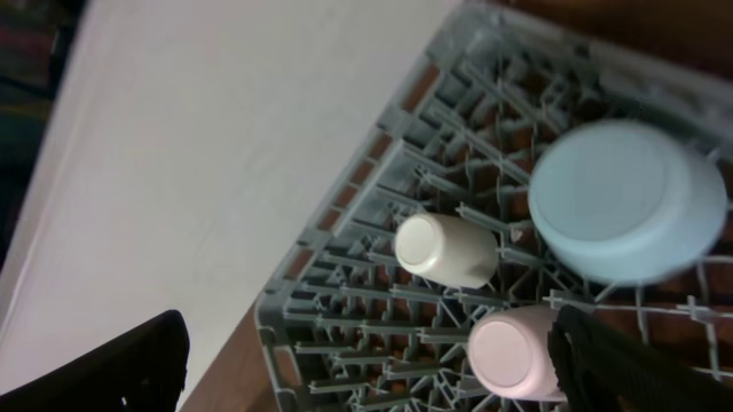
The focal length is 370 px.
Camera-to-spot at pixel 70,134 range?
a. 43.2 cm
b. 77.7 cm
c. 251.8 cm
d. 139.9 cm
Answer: a. 43.2 cm
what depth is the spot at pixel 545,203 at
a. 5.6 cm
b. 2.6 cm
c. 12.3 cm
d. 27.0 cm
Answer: d. 27.0 cm
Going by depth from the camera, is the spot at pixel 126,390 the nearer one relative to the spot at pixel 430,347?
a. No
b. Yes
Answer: b. Yes
